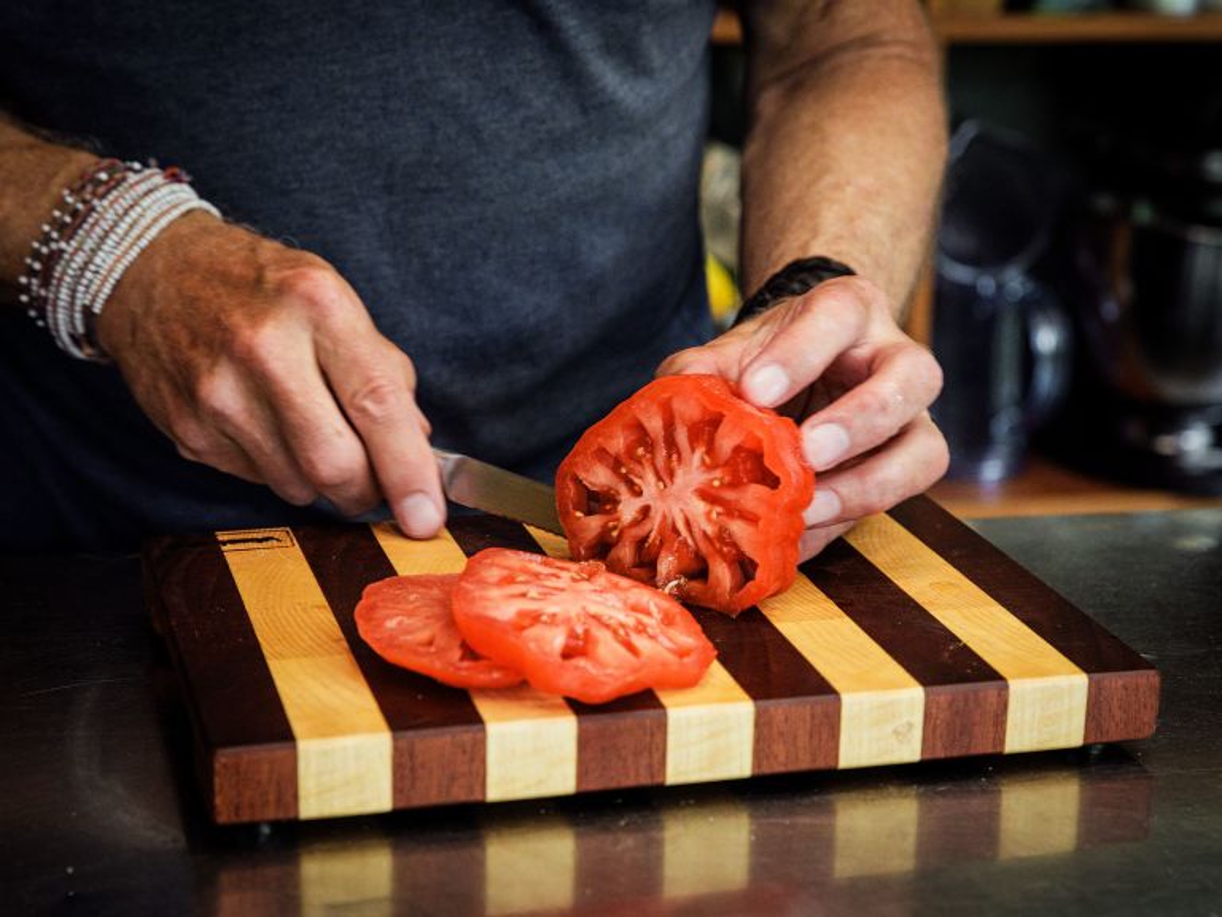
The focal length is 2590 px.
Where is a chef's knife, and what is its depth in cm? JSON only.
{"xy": [497, 491], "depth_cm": 105.7}
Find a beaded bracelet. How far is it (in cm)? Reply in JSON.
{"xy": [97, 245], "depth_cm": 104.3}
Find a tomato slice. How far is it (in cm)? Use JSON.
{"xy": [578, 624], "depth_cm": 88.8}
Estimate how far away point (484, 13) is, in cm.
114.1
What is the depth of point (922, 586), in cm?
98.9
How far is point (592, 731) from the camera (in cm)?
85.7
